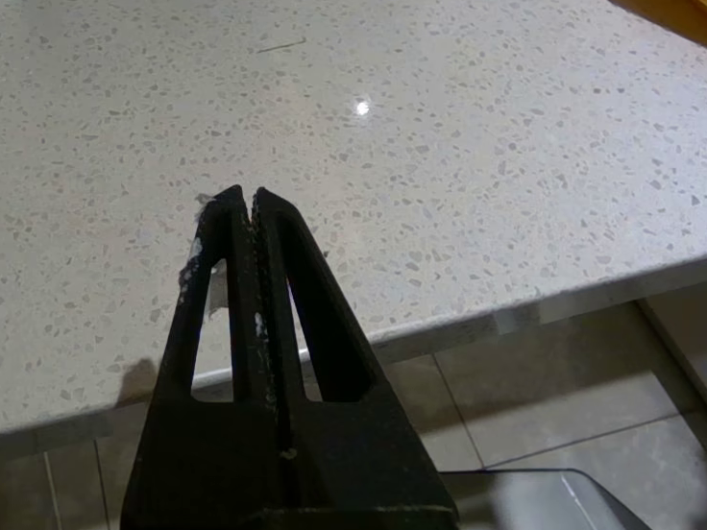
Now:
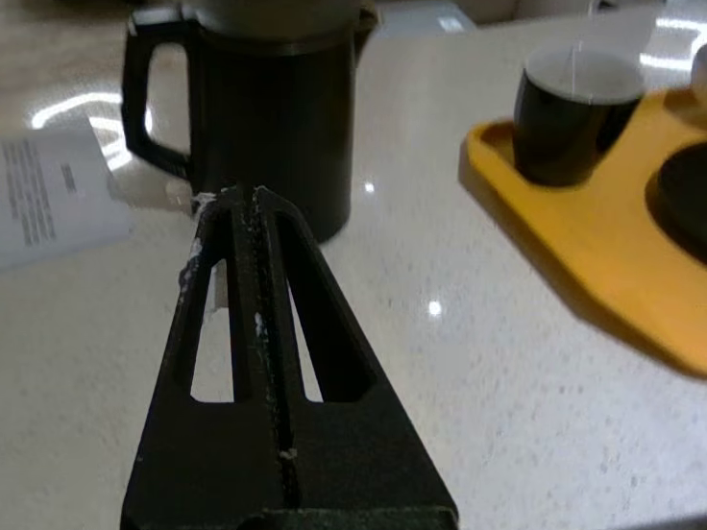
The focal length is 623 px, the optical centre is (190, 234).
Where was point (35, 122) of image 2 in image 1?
out of view
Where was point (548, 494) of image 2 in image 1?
[582, 223]
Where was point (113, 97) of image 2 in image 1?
out of view
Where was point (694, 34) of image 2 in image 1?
out of view
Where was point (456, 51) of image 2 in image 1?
out of view
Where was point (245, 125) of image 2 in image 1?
out of view
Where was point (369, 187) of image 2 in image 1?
out of view
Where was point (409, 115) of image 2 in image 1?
out of view
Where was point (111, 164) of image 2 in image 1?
out of view
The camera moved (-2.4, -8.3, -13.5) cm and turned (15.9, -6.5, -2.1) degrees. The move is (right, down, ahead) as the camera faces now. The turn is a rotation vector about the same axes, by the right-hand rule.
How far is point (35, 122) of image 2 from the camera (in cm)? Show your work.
Same point in image 1: out of view, so can't triangulate
Estimated depth: about 68.1 cm
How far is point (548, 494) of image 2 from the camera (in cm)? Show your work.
Same point in image 1: (582, 223)
Lens distortion: small
With the camera's turn undone = (582, 223) rotated by (-15.9, 6.5, 2.1) degrees = (705, 425)
Disparity in x = 705 - 548 = 157 px
Pixels from centre = 705 - 190 = 515 px
Depth = (focal length * move right - pixels from centre * move ahead) / disparity = (623 * (-2.4) - 515 * (-13.5)) / 157 = (-1495.2 - (-6952.5)) / 157 = 5457.3 / 157 = 34.8 cm
